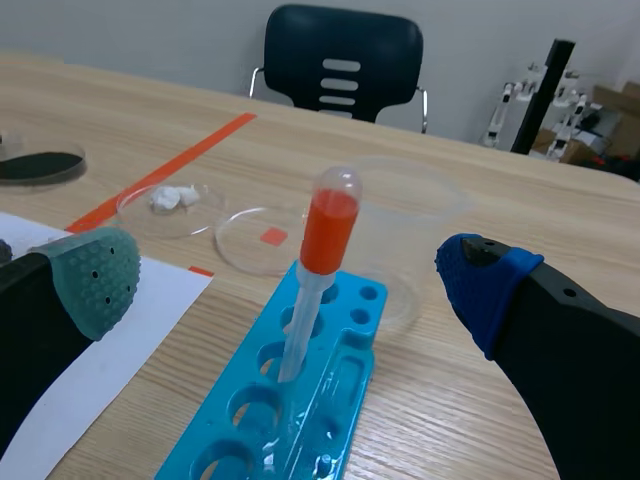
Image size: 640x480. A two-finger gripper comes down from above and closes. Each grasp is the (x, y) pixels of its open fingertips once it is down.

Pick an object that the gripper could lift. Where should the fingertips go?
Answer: [[146, 223], [196, 183]]

